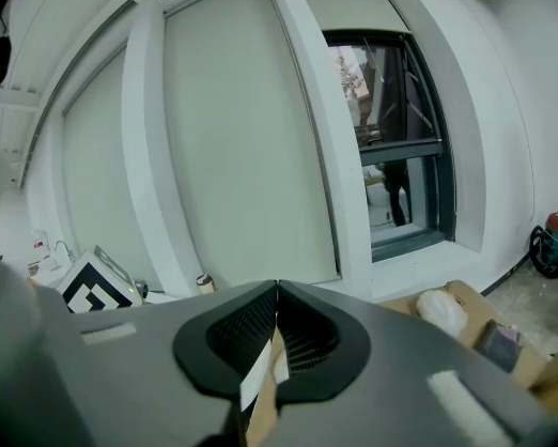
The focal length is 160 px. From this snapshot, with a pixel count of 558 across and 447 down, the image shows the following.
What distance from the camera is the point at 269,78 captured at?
2.016 ft

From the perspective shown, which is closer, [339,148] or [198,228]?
[339,148]

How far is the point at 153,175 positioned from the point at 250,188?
50.1 centimetres

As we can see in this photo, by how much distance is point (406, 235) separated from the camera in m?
1.013

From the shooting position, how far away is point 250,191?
2.543 feet

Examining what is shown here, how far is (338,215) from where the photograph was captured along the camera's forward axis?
0.681 m

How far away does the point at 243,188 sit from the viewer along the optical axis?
2.542ft

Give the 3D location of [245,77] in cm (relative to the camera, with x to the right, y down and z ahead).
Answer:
(-17.4, -73.7, 62.2)

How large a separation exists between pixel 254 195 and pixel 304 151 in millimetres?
317

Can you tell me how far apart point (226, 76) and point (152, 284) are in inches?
57.47

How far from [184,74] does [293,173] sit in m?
0.897

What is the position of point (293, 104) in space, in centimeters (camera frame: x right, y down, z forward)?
(6.9, -56.2, 64.2)

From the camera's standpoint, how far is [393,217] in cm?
118.5

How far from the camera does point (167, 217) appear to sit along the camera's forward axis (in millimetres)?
734

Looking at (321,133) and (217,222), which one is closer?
(321,133)

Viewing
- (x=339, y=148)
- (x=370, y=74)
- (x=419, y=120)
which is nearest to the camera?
(x=339, y=148)

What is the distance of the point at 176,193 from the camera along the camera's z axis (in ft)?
2.661

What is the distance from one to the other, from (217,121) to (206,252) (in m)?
0.727

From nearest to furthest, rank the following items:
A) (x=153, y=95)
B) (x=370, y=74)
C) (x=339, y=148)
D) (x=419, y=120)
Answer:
(x=339, y=148) < (x=153, y=95) < (x=419, y=120) < (x=370, y=74)

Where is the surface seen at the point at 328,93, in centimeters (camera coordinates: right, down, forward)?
(18.1, -46.5, 46.0)

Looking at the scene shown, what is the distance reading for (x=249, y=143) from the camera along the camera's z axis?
713 millimetres

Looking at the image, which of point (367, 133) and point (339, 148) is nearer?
point (339, 148)

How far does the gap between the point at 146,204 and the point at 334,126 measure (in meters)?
0.940
